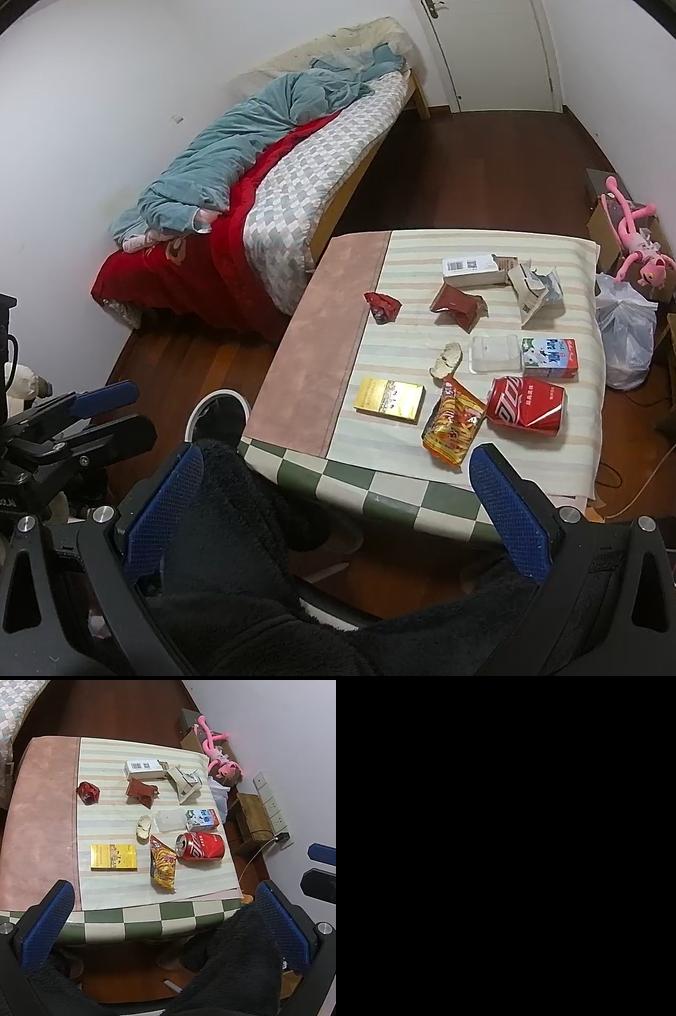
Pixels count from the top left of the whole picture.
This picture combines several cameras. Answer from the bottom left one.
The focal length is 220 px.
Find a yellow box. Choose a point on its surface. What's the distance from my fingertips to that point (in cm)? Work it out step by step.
Where the fingertips would meet: at (164, 874), depth: about 13.1 cm
Yellow box: at (113, 857), depth: about 46.9 cm
Ahead = object depth - fingertip depth = 46.9 - 13.1 = 33.8 cm
Right of the fingertips: about -11.0 cm
Down from the fingertips: about 5.2 cm
Distance = sqrt(ahead^2 + right^2 + down^2) = sqrt(33.8^2 + (-11.0)^2 + 5.2^2) = 35.9 cm
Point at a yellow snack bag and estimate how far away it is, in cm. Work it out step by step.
Pixel: (162, 866)
Edges: (163, 843), (164, 888)
Apparent span = sqrt((164 - 163)^2 + (888 - 843)^2) = 45 px
Real span: about 10.3 cm
Depth = focal length * real span / apparent span = 220 * 10.3 / 45 = 50.4 cm
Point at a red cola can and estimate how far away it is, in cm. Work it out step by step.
Pixel: (201, 846)
Edges: (175, 846), (224, 845)
Apparent span = sqrt((224 - 175)^2 + (846 - 845)^2) = 49 px
Real span: about 12.0 cm
Depth = focal length * real span / apparent span = 220 * 12.0 / 49 = 53.9 cm
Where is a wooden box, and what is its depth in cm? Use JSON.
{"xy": [253, 821], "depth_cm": 103.3}
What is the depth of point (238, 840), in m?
1.20
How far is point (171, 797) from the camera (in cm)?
62.0
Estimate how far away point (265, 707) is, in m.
1.09
